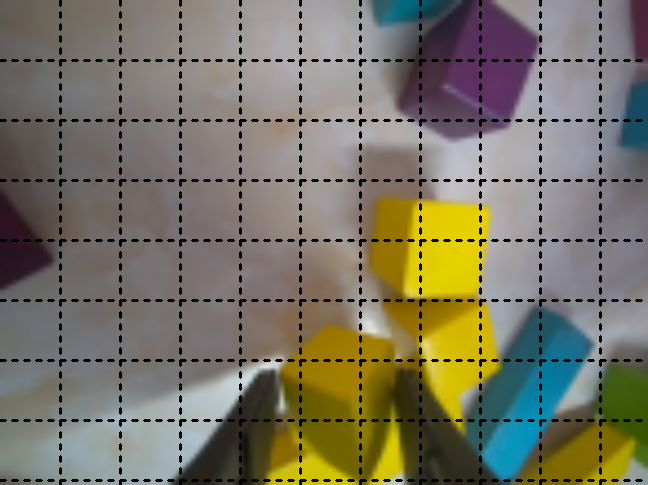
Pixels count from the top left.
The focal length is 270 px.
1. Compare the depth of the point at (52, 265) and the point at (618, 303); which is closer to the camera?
the point at (52, 265)
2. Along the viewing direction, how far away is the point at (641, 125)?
12.7 cm
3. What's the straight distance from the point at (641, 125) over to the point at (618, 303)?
9.6 cm
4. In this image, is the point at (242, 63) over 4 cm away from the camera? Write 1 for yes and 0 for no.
1
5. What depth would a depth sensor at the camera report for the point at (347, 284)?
11.7 cm
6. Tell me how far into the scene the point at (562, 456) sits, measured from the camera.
14.9 cm
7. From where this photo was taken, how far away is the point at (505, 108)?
8.6 cm
